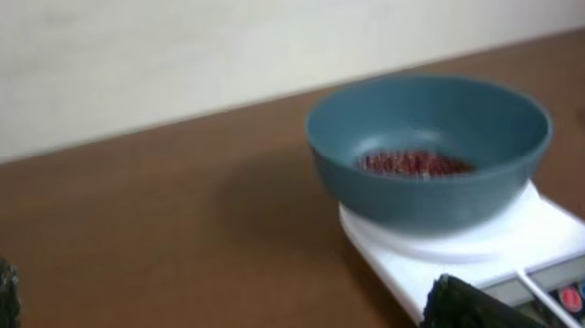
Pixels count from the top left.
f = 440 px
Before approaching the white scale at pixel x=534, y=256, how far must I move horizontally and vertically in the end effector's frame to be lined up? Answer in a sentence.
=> To line the gripper up with the white scale at pixel x=534, y=256 in its own frame, it should move 208 millimeters right and 130 millimeters down.
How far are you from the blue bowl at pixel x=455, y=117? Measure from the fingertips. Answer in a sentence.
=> Distance from the claw tips to the blue bowl at pixel x=455, y=117 is estimated at 354 millimeters.
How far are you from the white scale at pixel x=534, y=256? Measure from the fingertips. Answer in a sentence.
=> Distance from the claw tips to the white scale at pixel x=534, y=256 is estimated at 294 millimeters.
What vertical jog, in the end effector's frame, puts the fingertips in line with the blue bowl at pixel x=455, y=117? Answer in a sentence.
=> The gripper's vertical error to the blue bowl at pixel x=455, y=117, expressed in its own frame, is 78 millimeters down.
